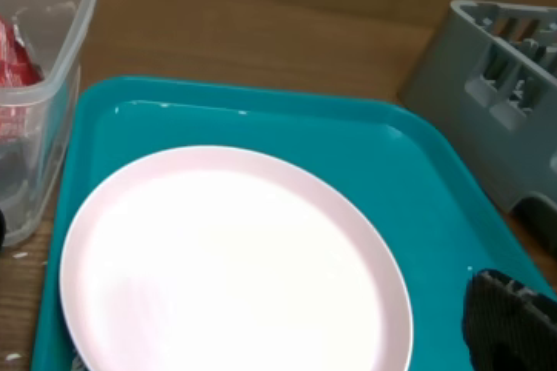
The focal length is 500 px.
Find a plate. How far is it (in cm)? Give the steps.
Location: (231, 280)
Edge pixels: (60, 267), (397, 267)
Size in the image = 397 − 60 = 337 px
Real size ≈ 19.1 cm
Depth = focal length × real size ÷ size in the image = 500 × 19.1 ÷ 337 = 28.3 cm
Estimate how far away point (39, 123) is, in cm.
22.8
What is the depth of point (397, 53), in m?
0.585
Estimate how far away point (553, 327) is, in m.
0.071
